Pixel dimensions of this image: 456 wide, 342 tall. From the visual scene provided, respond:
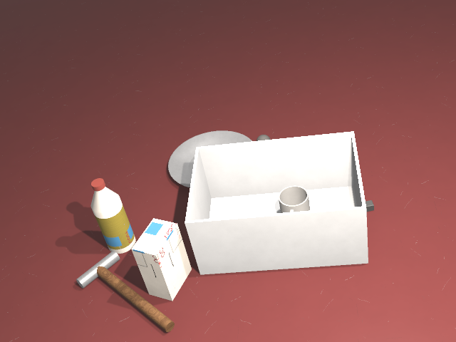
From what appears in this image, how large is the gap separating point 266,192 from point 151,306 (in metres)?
0.43

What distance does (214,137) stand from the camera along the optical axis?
5.890ft

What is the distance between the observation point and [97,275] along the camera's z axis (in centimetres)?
146.7

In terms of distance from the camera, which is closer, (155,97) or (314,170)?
(314,170)

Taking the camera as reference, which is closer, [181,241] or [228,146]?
[181,241]

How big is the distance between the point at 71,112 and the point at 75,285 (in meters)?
0.77

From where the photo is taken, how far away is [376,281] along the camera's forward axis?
1333mm

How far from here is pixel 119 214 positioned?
4.796 feet

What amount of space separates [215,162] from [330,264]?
14.98 inches

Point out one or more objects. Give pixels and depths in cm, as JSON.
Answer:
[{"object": "bottle", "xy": [112, 218], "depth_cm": 145.2}, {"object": "box", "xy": [162, 258], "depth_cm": 131.4}]

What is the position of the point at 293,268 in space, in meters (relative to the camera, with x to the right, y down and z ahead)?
(0.147, 0.219, 1.399)

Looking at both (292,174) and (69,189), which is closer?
(292,174)

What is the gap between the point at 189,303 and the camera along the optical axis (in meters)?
1.38

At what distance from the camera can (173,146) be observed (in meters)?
1.82

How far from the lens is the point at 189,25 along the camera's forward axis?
2.40m

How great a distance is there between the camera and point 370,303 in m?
1.29

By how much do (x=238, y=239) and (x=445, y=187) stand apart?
543 mm

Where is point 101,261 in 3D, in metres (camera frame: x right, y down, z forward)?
(-0.301, 0.216, 1.479)
